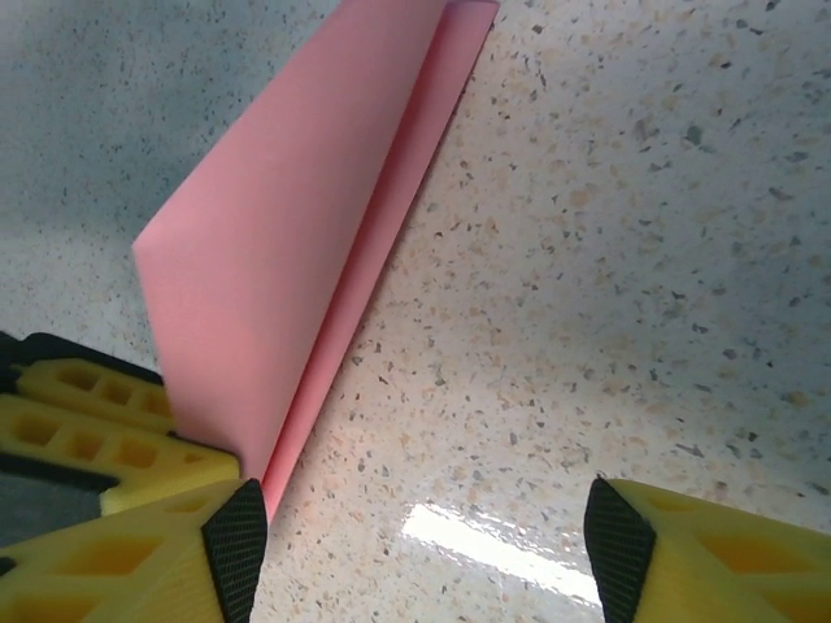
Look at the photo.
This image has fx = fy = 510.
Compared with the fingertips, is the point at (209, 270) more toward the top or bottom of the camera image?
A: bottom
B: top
B
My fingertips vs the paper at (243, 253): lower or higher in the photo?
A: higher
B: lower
B
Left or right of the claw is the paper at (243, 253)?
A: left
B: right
A
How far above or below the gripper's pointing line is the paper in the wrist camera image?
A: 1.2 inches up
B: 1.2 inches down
A
